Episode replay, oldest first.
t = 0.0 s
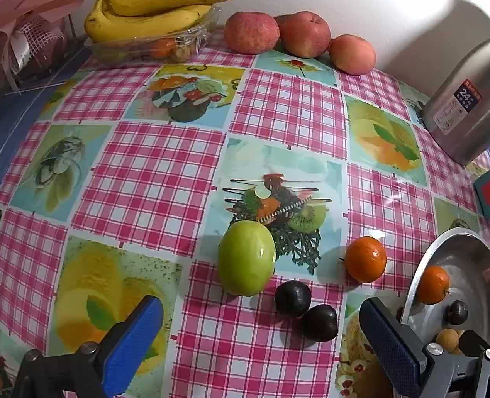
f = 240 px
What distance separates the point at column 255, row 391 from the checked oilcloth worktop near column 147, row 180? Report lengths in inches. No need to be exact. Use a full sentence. From the point at column 255, row 391 to the checked oilcloth worktop near column 147, row 180 it is 8 in.
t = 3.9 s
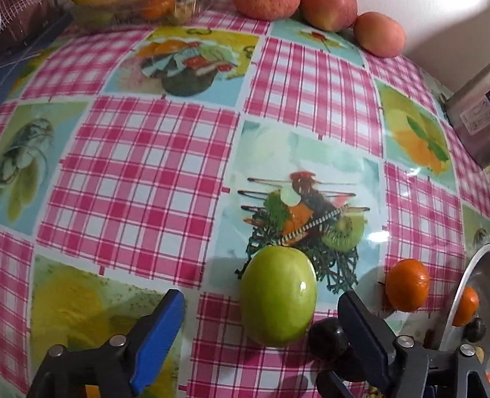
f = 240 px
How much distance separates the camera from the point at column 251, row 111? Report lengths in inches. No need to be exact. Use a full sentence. The point at column 251, row 111 appears at a camera distance of 7 in.
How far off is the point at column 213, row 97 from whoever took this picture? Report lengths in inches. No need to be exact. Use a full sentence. The photo places the point at column 213, row 97 at a depth of 7 in.
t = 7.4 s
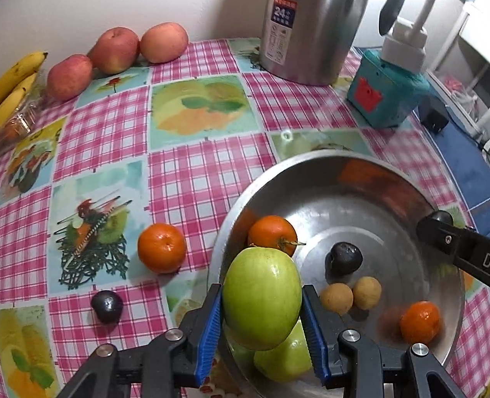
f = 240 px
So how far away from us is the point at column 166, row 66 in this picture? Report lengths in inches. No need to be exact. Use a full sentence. The point at column 166, row 66 sits 12 in from the camera.
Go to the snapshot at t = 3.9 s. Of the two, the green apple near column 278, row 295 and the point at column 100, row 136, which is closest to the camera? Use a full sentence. Depth-wise, of the green apple near column 278, row 295 and the point at column 100, row 136, the nearer is the green apple near column 278, row 295.
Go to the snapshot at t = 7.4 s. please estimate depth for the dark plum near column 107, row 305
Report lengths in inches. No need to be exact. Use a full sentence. The distance between the lens and the dark plum near column 107, row 305 is 5 in.
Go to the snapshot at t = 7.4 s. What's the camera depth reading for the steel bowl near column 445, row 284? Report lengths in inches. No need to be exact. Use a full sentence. Relative to the camera, the steel bowl near column 445, row 284 sits at a depth of 6 in.
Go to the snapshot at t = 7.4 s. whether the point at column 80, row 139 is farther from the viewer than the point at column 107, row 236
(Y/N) Y
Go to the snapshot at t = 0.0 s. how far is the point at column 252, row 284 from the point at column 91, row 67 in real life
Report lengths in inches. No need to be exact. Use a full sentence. The 3D distance between the point at column 91, row 67 and the point at column 252, row 284 comes to 16 in.
